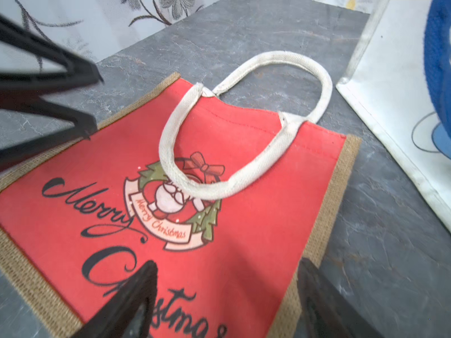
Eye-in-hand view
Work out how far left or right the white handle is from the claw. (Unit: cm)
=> 0.7 centimeters to the left
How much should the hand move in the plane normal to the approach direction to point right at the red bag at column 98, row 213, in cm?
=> 13.0 centimeters to the left, 4.1 centimeters down
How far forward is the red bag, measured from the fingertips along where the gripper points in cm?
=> 9.0 centimeters
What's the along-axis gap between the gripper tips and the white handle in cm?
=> 9.7 centimeters
